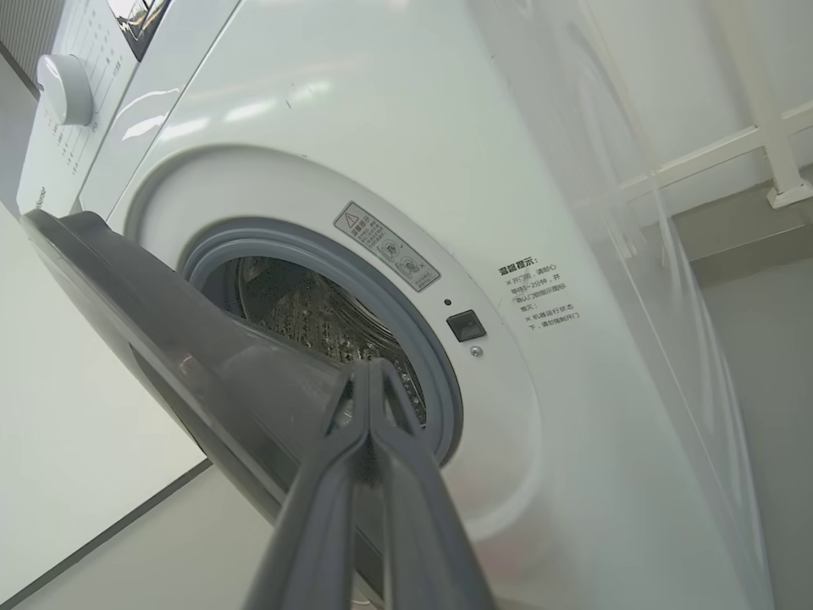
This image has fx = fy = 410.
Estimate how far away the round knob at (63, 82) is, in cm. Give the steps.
Physical size ≈ 5.0 cm
Edge pixels: (58, 54), (72, 124)
Size in the image = sqrt((72 - 58)^2 + (124 - 54)^2) = 71 px
Depth = focal length * physical size / size in the image = 410 * 5.0 / 71 = 28.9 cm
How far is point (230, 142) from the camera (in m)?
0.252
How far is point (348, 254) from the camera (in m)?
0.278
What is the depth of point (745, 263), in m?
0.646
